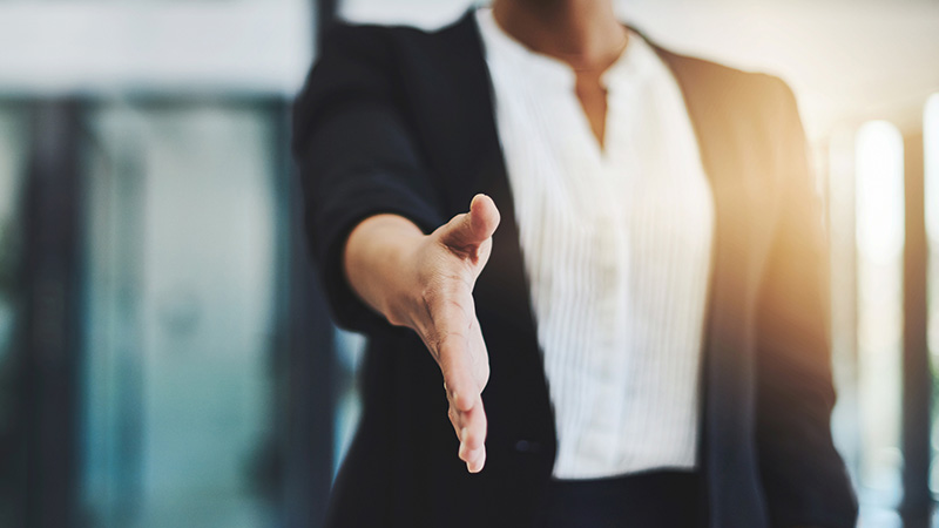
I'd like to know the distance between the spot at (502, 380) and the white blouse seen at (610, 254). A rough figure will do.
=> The segment joining the spot at (502, 380) and the white blouse seen at (610, 254) has a length of 16 centimeters.
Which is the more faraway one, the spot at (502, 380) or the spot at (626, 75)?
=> Of the spot at (502, 380) and the spot at (626, 75), the camera is farther from the spot at (626, 75).
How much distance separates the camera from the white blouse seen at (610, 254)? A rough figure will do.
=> From where the picture was taken, the white blouse seen at (610, 254) is about 78 centimeters away.
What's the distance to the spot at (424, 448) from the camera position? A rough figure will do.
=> The camera sees the spot at (424, 448) at a depth of 76 centimeters.
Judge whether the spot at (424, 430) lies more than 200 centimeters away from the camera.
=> Nope.
